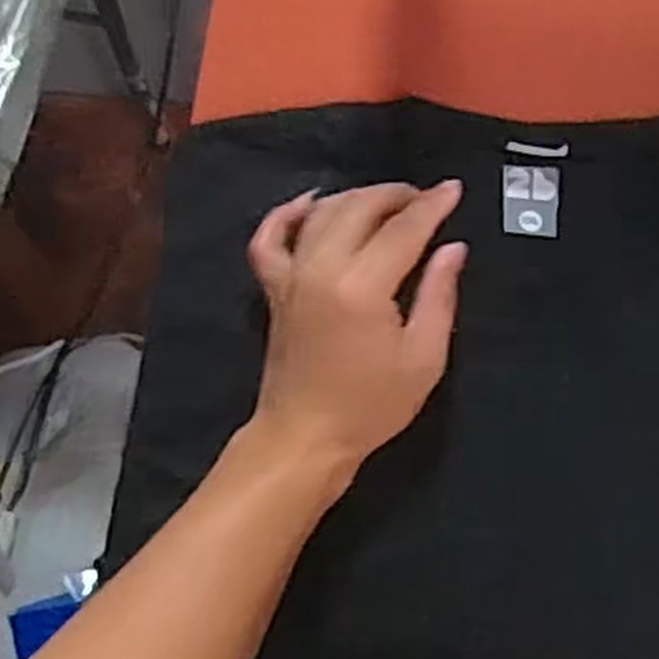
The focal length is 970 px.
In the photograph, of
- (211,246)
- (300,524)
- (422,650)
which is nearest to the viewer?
(300,524)

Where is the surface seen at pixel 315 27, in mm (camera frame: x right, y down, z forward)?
(-8, -182, 566)

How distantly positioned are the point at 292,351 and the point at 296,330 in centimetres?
1.0

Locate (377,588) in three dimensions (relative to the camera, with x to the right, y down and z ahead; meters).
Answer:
(0.023, 0.122, 0.479)

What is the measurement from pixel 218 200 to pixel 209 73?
83 millimetres

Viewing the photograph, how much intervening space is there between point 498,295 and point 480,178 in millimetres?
67

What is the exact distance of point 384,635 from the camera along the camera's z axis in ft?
1.565

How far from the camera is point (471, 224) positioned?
51.3 centimetres

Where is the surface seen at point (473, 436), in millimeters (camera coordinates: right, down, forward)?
(74, 54, 500)

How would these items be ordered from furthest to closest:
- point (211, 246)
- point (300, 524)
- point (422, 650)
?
point (211, 246) → point (422, 650) → point (300, 524)

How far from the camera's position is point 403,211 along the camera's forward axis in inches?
18.23

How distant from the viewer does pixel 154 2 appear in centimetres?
111.7

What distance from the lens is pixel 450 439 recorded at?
496mm

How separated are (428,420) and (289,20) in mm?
254

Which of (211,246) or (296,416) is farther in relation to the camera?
(211,246)

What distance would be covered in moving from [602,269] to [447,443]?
0.127m

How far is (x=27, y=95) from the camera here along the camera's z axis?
0.754 meters

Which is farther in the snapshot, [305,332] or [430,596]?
[430,596]

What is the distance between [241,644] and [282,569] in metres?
0.037

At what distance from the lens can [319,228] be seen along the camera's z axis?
46.5 cm

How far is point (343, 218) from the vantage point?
46.5 cm

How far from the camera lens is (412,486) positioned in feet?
1.605

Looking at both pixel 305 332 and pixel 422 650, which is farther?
pixel 422 650
